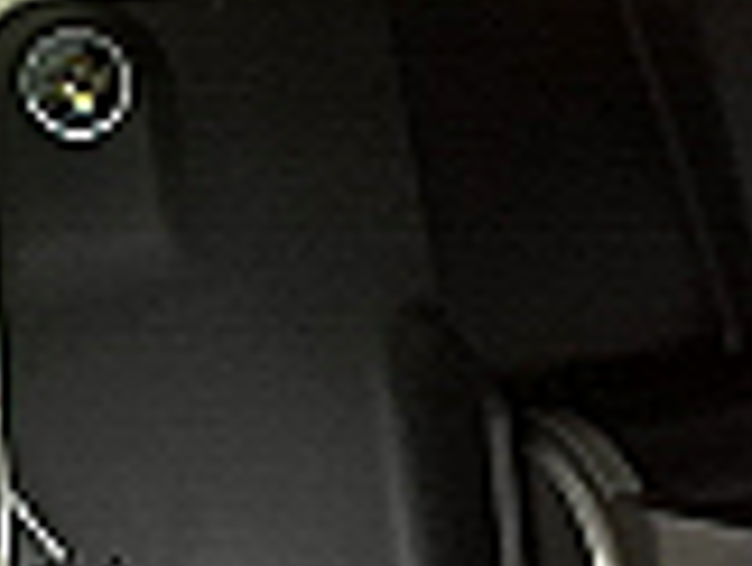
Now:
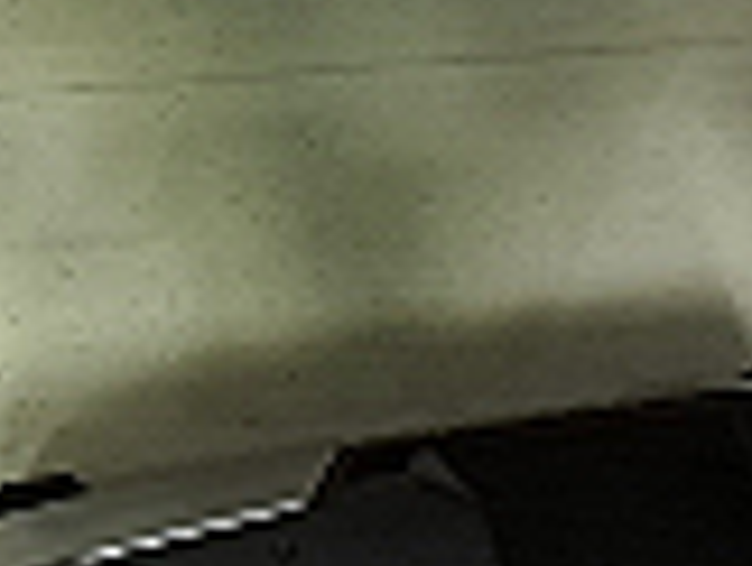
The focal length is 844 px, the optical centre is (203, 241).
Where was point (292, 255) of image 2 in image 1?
out of view
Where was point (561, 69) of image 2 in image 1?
out of view
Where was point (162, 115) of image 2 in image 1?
out of view
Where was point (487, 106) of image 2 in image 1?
out of view
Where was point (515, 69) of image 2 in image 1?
out of view
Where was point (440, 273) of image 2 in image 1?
out of view
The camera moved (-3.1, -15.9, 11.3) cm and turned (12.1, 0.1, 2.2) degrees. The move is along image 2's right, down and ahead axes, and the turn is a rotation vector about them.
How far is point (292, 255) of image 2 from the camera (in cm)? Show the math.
Match in image 1: out of view, so can't triangulate
Depth by eye ≈ 68.2 cm
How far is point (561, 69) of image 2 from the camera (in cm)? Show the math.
Match in image 1: out of view, so can't triangulate
Depth by eye ≈ 77.5 cm
